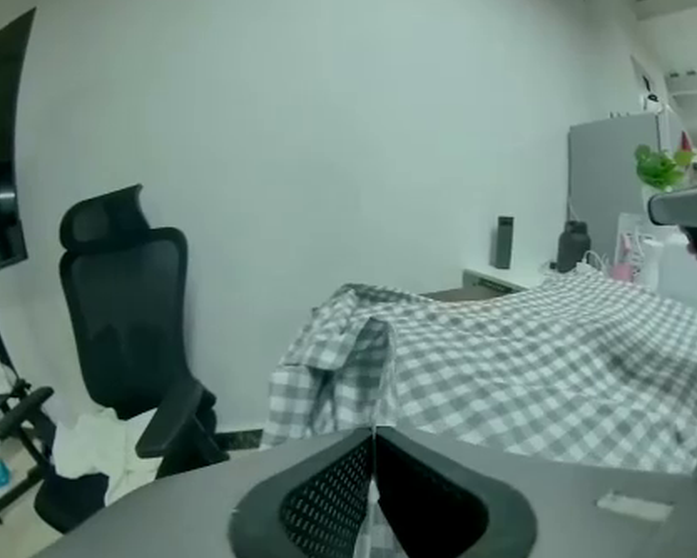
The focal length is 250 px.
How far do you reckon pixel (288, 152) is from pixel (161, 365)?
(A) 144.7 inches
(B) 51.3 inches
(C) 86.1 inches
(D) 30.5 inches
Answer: D
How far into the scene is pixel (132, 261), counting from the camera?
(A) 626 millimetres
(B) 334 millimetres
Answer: A
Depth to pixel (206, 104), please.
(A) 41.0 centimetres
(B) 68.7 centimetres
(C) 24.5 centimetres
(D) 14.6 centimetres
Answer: B
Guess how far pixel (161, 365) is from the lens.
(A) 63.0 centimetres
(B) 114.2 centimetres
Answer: A
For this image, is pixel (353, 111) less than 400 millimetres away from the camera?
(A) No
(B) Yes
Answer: A
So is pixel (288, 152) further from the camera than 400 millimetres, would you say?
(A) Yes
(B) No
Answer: A
